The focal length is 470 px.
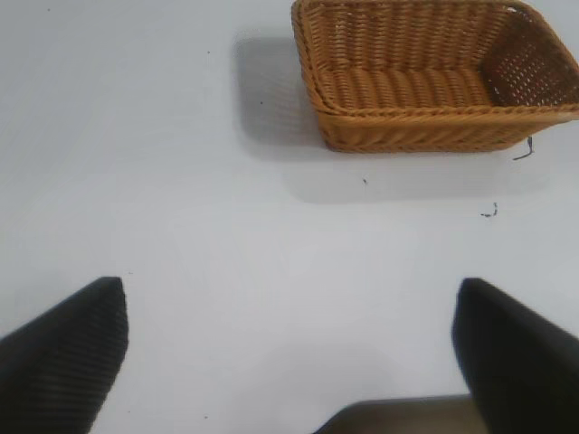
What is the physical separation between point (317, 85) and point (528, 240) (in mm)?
227

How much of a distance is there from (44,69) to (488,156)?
0.444 metres

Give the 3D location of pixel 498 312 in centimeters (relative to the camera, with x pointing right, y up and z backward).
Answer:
(4.4, -2.3, -10.2)

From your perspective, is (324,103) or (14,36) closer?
(324,103)

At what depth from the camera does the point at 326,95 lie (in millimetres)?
378

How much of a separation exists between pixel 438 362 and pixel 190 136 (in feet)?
0.930

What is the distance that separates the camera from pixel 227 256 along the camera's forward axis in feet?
1.202

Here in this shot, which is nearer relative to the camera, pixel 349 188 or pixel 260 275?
pixel 260 275

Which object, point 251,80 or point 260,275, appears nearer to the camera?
point 260,275

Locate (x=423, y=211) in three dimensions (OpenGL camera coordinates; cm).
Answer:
(11.4, -0.5, -41.5)

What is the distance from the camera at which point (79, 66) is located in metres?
0.469

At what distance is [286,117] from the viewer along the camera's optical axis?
46.2 cm

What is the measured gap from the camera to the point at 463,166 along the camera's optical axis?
45.1 cm

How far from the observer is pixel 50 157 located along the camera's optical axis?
0.402 meters

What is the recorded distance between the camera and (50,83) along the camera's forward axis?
45.2cm

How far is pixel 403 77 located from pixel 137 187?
30.1 cm

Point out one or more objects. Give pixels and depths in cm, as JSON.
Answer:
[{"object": "basket", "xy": [434, 127], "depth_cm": 38.7}]

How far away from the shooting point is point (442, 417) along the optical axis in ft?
1.046
